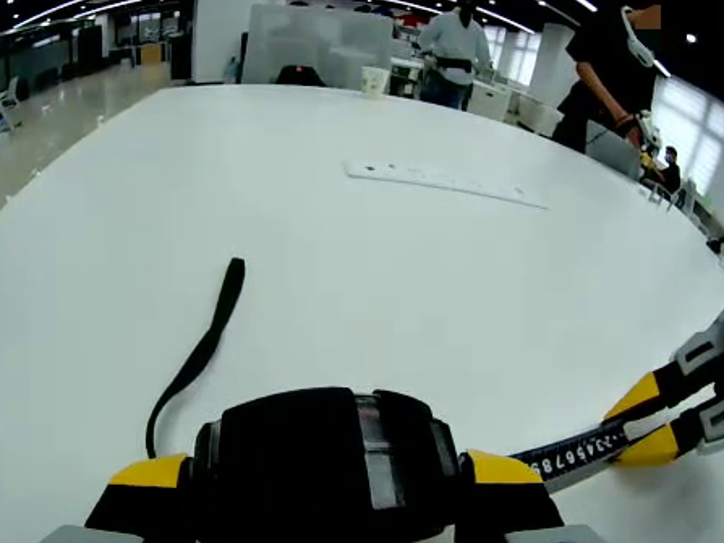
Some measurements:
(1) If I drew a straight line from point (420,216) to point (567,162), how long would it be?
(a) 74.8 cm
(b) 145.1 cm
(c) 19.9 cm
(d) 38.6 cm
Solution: a
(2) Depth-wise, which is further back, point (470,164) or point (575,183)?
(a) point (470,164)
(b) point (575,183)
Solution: b
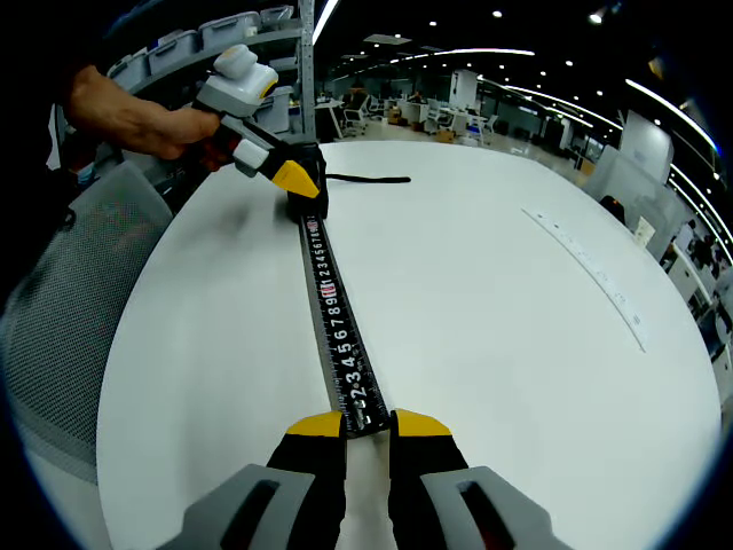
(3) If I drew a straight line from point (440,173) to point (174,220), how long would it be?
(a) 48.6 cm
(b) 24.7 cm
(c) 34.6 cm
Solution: a
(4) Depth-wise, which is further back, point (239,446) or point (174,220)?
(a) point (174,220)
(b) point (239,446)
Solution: a
